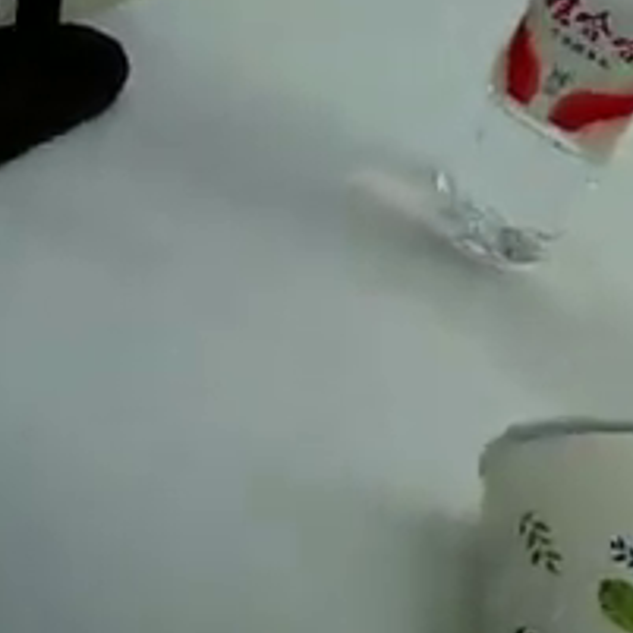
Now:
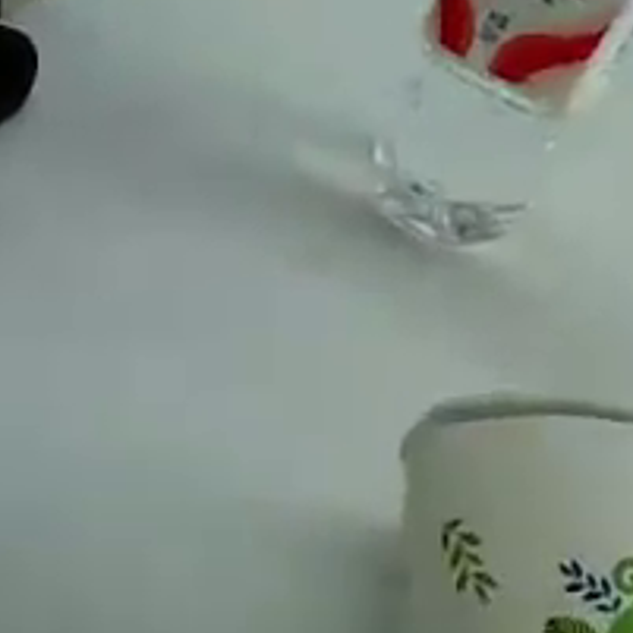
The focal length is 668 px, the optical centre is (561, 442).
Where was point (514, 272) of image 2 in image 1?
[555, 291]
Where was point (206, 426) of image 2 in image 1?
[291, 405]
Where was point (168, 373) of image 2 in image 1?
[257, 357]
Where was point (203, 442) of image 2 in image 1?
[289, 418]
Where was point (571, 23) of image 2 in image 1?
[620, 85]
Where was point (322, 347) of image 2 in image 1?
[391, 346]
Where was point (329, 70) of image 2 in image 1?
[388, 98]
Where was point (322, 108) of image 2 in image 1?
[384, 134]
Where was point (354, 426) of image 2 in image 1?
[418, 415]
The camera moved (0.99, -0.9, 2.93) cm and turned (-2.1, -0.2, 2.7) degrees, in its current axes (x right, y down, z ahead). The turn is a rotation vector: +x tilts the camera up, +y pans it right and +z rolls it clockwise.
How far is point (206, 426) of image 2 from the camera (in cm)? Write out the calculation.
Match in image 1: (291, 405)
Lens distortion: too large to triangulate
Depth ≈ 13.9 cm
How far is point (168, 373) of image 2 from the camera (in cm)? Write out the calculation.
Match in image 1: (257, 357)
Lens distortion: too large to triangulate
Depth ≈ 14.0 cm
